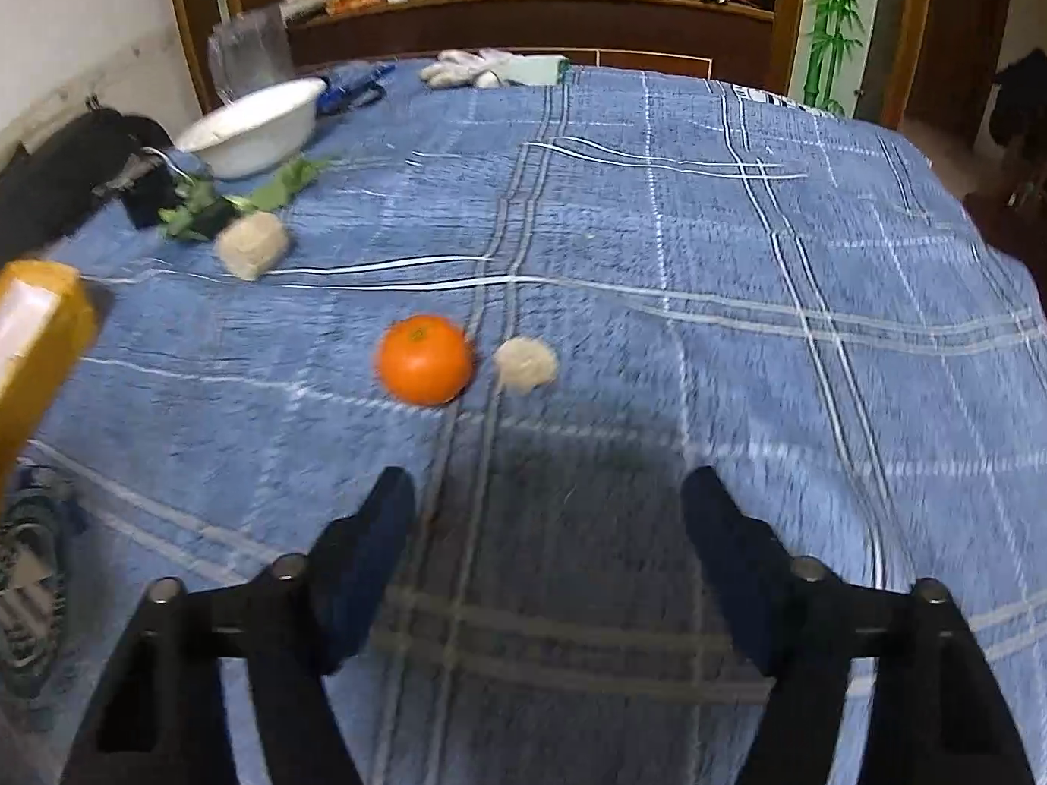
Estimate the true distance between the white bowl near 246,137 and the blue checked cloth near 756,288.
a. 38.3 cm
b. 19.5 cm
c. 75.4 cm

a

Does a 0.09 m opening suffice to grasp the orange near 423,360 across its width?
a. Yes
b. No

a

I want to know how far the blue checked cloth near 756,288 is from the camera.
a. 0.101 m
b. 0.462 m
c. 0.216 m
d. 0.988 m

c

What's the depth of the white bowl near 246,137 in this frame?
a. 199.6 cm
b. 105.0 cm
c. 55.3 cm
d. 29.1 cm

d

